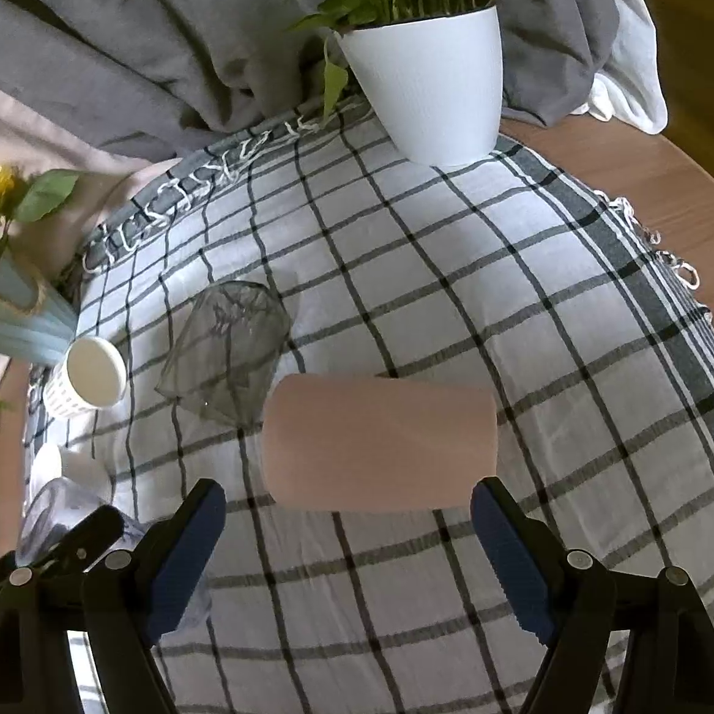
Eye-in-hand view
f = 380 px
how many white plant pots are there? just one
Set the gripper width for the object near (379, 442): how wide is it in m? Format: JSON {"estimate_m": 0.066}
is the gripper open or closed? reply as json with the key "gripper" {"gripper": "open"}
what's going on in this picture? a two-fingered gripper is over a checked cloth with a smooth pinkish object, a crumpled see-through grey item, some white cups and a potted plant on it.
